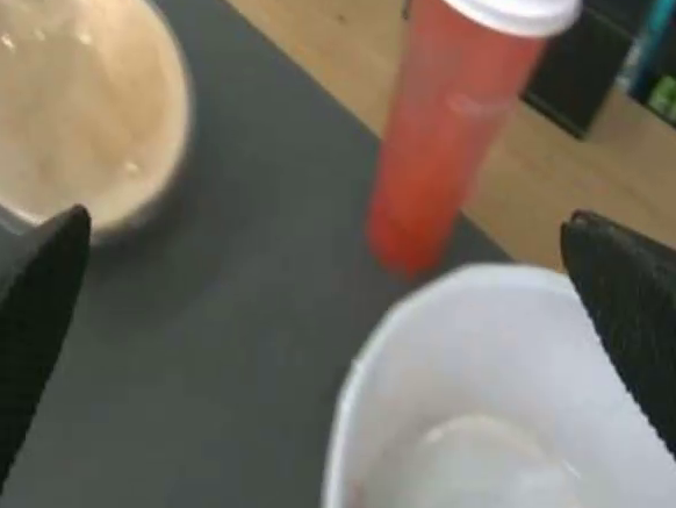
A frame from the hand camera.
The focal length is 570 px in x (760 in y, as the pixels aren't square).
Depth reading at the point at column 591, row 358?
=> 0.334 metres
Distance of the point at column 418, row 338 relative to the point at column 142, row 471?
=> 0.163 metres
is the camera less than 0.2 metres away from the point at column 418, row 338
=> no
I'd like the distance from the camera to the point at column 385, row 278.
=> 0.418 metres
